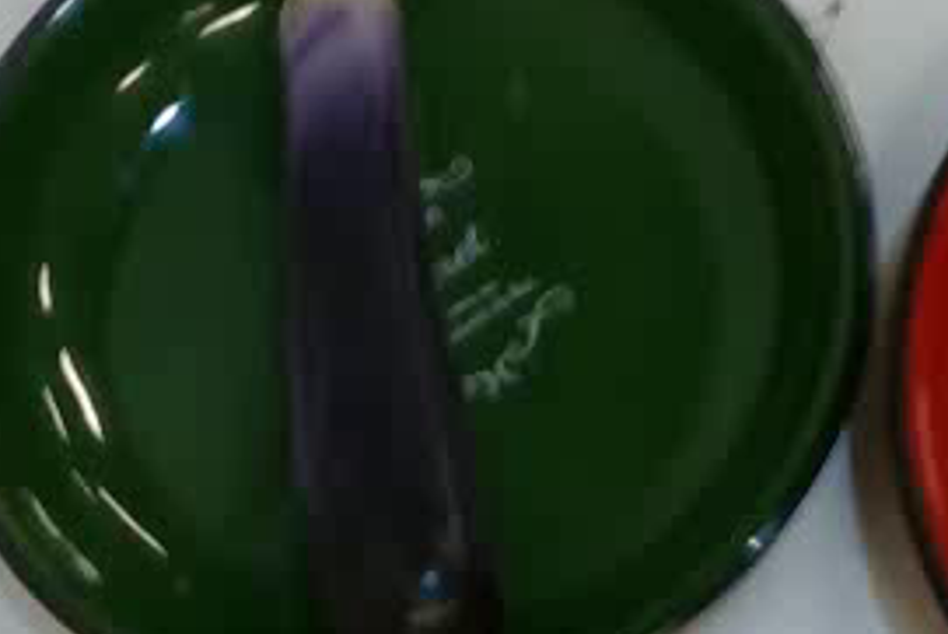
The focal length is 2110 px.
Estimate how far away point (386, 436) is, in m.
0.459
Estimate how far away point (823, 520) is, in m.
0.489
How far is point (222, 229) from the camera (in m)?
0.526
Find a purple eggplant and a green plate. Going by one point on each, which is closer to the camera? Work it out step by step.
Purple eggplant: pixel (383, 443), depth: about 45.8 cm
Green plate: pixel (645, 197), depth: about 51.8 cm
Depths: 45.8 < 51.8
Answer: purple eggplant
